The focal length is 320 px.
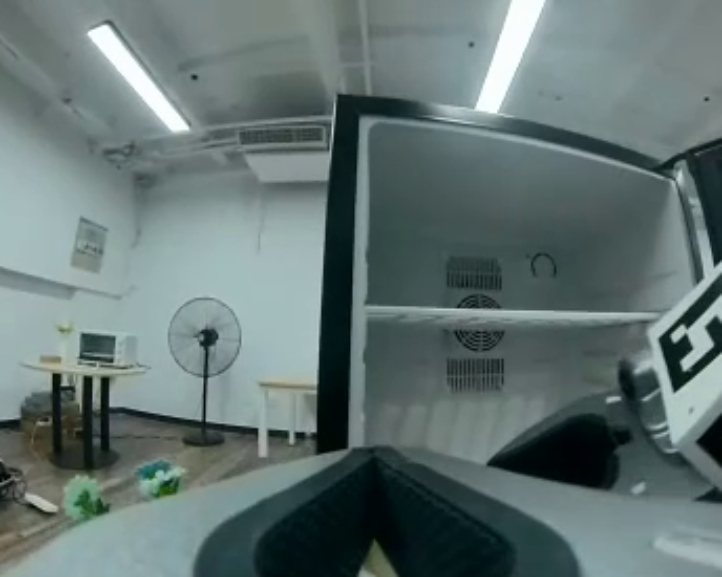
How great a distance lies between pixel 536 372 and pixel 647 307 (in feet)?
0.589

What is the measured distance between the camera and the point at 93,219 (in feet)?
9.276

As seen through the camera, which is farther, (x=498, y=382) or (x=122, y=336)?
(x=122, y=336)

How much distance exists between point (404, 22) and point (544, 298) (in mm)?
2765

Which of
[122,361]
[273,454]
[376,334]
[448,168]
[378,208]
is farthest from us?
[273,454]

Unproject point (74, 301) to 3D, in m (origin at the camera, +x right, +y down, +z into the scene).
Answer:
(-3.024, 0.111, 2.663)

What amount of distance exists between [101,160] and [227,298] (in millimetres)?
2184

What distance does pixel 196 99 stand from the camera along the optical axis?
9.011 ft

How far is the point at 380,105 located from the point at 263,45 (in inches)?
112.89

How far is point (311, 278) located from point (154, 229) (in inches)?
83.93

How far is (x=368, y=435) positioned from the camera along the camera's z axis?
1.311ft

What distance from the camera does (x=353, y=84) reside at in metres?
2.759

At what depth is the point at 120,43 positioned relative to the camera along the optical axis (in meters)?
1.422

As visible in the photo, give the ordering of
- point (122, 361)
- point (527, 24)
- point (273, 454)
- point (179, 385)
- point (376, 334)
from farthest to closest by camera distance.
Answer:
point (179, 385)
point (273, 454)
point (122, 361)
point (527, 24)
point (376, 334)

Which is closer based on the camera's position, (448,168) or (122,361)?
(448,168)

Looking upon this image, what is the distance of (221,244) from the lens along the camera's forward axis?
345.4cm

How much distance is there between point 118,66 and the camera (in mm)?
1582

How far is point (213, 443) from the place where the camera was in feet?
8.577

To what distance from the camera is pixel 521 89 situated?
2.801 meters

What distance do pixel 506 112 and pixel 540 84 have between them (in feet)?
1.651

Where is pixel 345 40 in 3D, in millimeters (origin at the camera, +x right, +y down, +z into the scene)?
(-129, -2097, 2293)

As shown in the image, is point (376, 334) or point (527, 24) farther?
point (527, 24)

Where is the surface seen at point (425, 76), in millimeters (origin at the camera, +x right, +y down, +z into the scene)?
(614, -2045, 2705)
